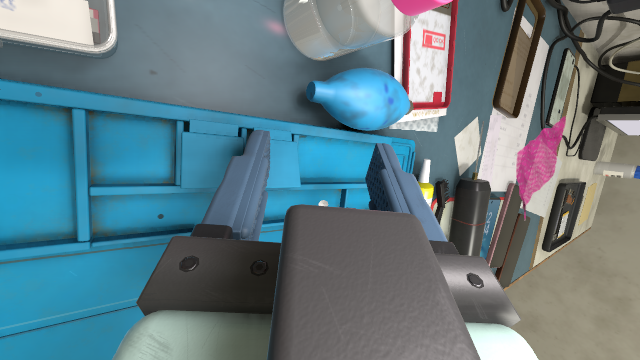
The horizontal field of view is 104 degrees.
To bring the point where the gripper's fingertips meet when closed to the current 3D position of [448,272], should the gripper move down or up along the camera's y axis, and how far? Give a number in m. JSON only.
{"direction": "down", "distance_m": 0.042}

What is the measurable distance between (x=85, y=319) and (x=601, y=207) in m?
2.036

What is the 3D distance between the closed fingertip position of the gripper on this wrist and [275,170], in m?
0.034

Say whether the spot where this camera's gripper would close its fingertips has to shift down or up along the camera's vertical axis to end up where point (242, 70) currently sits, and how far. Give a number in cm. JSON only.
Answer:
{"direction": "up", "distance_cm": 5.8}

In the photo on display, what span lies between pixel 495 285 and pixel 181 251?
8.8 centimetres

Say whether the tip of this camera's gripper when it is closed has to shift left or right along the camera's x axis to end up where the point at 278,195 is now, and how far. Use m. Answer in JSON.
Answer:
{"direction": "left", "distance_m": 0.033}

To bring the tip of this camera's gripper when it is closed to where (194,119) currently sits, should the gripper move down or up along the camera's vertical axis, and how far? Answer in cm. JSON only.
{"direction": "up", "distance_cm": 2.0}

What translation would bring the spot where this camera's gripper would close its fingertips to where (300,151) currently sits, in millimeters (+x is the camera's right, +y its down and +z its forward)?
(-16, -8, 44)

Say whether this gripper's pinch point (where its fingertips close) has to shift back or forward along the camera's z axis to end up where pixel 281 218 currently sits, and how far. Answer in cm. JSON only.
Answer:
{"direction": "forward", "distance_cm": 4.6}

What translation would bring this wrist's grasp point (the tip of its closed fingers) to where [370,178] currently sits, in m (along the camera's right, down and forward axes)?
(0.031, 0.014, -0.001)

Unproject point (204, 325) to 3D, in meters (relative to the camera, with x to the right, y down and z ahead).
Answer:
(-0.025, 0.031, 0.054)

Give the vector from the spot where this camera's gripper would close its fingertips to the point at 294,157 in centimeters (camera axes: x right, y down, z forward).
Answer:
(-1.9, -0.1, 2.2)

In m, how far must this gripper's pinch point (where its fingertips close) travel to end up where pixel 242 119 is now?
0.057

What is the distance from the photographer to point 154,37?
0.139 m

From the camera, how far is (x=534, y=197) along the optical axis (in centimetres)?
57.4

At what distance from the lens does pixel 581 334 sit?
142.1 centimetres

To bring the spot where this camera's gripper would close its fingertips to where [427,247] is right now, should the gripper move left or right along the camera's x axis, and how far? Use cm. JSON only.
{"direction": "right", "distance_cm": 2.1}

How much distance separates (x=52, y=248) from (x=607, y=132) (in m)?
1.421

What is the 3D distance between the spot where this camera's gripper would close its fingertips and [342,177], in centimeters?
7.8

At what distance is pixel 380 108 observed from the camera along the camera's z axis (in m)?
0.184
